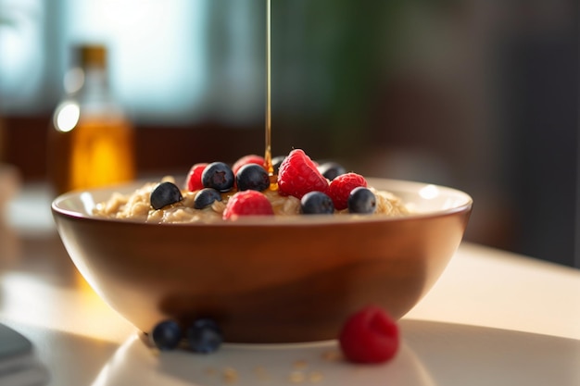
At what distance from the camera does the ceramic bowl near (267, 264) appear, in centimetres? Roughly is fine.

approx. 47 centimetres

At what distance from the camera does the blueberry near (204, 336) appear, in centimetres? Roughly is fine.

approx. 48 centimetres

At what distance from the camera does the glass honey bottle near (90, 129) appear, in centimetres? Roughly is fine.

approx. 88 centimetres

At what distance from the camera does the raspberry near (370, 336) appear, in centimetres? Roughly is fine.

approx. 47 centimetres

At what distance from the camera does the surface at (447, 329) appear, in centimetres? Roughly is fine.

approx. 53 centimetres

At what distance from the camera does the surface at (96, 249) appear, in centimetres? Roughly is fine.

approx. 49 centimetres

